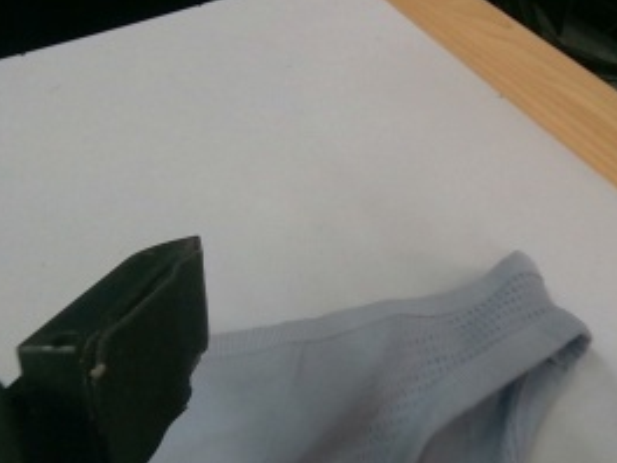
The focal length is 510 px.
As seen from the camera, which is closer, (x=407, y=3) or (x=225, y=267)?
(x=225, y=267)

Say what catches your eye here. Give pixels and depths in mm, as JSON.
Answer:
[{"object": "garment", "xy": [400, 387], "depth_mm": 176}]

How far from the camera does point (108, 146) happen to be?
0.988 ft

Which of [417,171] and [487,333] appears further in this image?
[417,171]

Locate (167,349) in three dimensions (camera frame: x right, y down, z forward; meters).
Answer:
(-0.022, 0.018, 0.081)

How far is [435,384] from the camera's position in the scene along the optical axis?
17.3cm

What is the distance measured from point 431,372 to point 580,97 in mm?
262

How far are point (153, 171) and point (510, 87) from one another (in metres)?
0.244

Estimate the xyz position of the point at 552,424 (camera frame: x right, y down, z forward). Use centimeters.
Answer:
(9.6, 7.6, 18.7)

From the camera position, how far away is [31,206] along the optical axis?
0.900 feet

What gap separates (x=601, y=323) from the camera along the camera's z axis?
0.696 ft

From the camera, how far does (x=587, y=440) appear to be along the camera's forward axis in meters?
0.182

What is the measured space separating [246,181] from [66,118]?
0.400ft

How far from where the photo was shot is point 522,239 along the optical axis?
24.4 centimetres

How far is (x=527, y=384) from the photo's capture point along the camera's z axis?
0.183 m

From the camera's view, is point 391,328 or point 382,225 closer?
point 391,328

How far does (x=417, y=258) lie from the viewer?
0.792 ft

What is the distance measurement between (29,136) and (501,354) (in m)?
0.280
